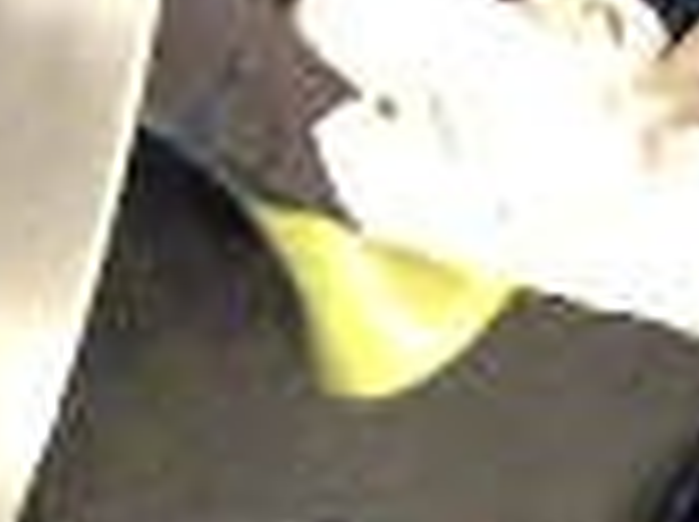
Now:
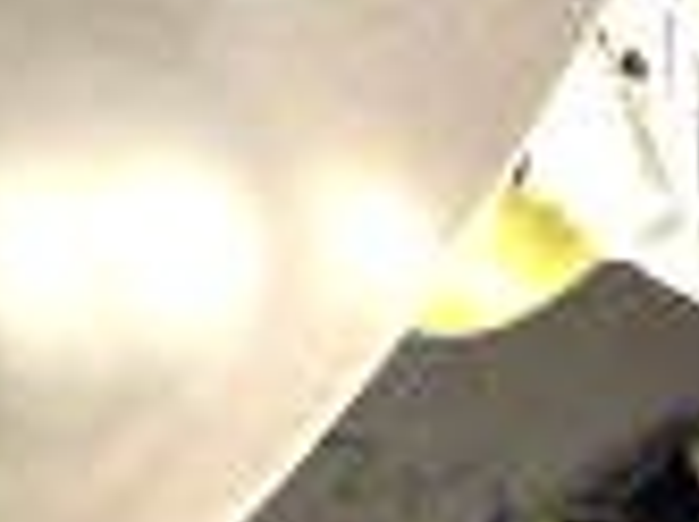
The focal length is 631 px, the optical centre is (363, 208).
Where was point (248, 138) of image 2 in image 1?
out of view
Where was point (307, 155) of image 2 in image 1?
out of view
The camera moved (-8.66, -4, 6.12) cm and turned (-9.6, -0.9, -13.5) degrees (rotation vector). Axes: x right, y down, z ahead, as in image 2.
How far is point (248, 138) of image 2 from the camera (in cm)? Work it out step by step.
Match in image 1: out of view, so can't triangulate
Depth by eye ≈ 8.4 cm
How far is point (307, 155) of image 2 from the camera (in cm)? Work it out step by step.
Match in image 1: out of view, so can't triangulate
Depth by eye ≈ 9.0 cm
